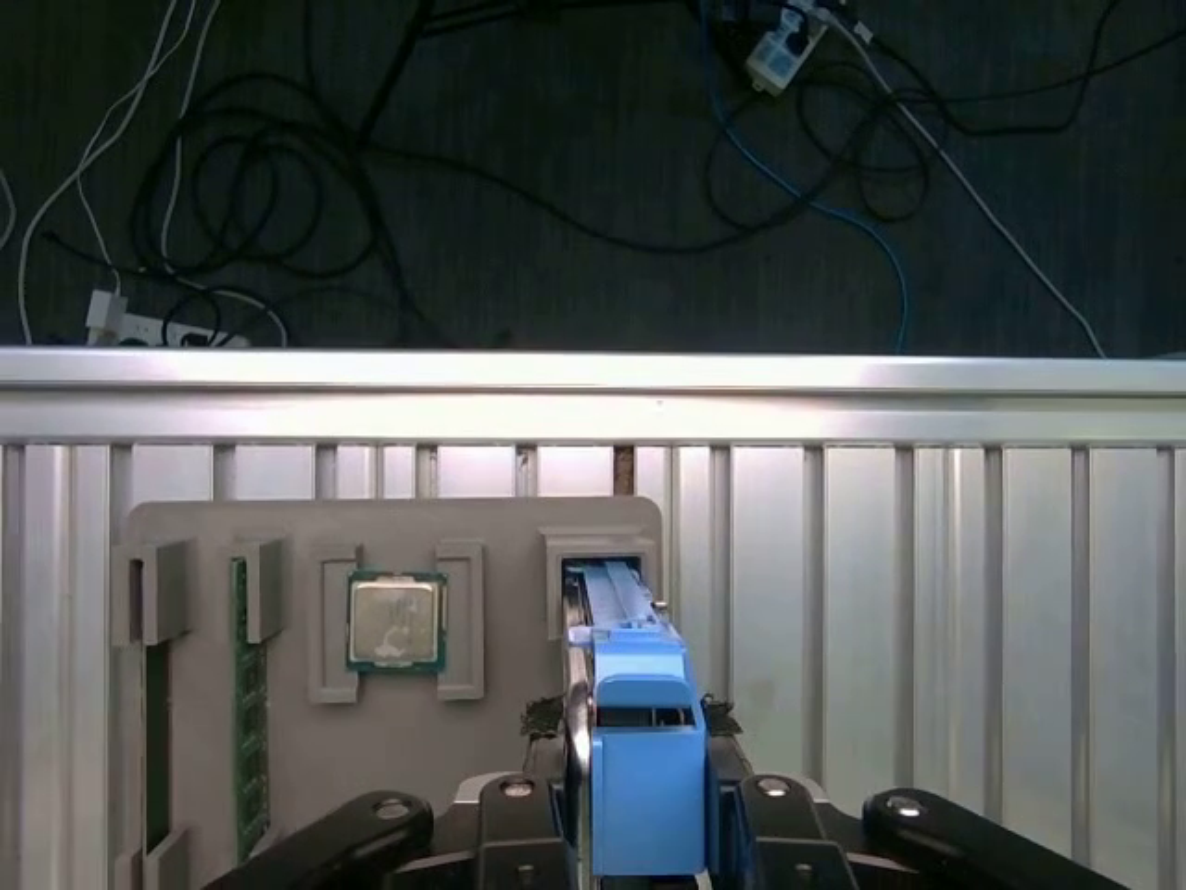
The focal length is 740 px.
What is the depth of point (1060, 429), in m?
0.312
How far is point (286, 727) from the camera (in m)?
0.280
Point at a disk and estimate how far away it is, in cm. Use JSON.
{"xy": [630, 649], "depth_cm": 15.3}
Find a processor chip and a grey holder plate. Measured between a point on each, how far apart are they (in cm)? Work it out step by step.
Processor chip: pixel (393, 622), depth ≈ 27.2 cm
Grey holder plate: pixel (280, 538), depth ≈ 27.9 cm
Gap in the image plane ≈ 5.4 cm
Depth gap = 27.9 - 27.2 = 0.7 cm
Straight-line distance = √(gap in the image plane² + depth gap²) = √(5.4² + 0.7²) = 5.4 cm
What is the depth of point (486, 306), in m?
1.102
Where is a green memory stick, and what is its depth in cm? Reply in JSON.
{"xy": [247, 696], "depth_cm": 26.2}
